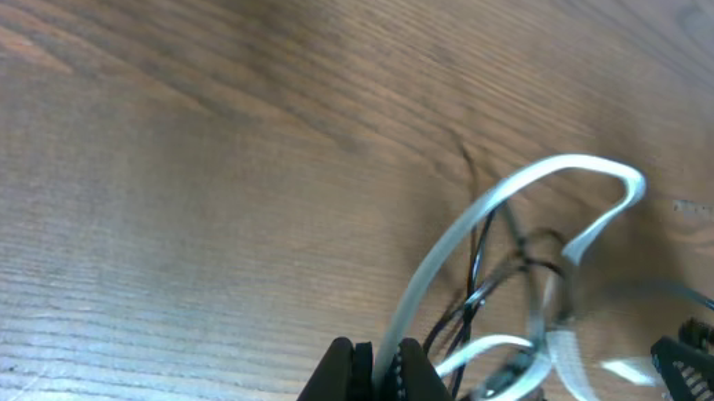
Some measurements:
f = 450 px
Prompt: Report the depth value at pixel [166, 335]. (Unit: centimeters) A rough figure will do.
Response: The camera is 27 cm from pixel [166, 335].

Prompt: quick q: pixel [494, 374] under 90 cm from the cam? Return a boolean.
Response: True

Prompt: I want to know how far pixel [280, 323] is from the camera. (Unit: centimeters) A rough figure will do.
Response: Maybe 29 cm.

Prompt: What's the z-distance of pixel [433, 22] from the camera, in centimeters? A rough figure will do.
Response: Depth: 35 cm.

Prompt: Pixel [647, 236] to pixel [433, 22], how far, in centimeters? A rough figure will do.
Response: ~31 cm

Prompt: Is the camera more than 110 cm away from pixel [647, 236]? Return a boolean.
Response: False

